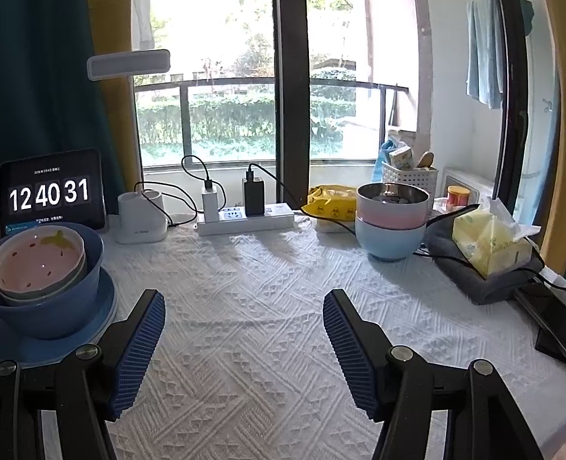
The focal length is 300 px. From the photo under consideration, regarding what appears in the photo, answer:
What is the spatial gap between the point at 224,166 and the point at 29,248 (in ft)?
6.34

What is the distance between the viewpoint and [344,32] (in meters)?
1.92

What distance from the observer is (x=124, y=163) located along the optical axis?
0.55 m

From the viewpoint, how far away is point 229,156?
2.11 meters

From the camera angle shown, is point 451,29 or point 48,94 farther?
point 451,29

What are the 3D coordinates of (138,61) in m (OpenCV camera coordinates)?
(-0.244, -0.295, 0.416)

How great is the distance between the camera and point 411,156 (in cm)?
55.4

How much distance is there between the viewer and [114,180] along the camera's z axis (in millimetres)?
548

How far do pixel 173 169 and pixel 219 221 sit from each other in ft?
5.46

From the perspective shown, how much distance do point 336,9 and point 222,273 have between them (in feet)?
7.53

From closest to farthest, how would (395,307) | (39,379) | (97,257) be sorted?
(39,379), (97,257), (395,307)

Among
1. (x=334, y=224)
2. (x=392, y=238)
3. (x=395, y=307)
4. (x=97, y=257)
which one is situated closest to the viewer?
(x=97, y=257)

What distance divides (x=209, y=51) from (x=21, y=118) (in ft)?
5.17

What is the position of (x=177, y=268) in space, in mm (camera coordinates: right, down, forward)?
(-161, 61, 440)

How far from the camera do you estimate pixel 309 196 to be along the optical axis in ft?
1.92

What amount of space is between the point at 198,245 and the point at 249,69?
5.589 feet

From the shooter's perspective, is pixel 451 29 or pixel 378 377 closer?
pixel 378 377

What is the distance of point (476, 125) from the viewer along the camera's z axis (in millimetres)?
2097

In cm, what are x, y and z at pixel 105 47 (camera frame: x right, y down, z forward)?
(-33.0, -35.0, 41.8)

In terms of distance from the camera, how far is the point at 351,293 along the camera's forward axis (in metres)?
0.39

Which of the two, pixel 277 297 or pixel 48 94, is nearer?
pixel 277 297

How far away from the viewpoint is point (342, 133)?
88.83 inches

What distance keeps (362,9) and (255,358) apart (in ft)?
8.21
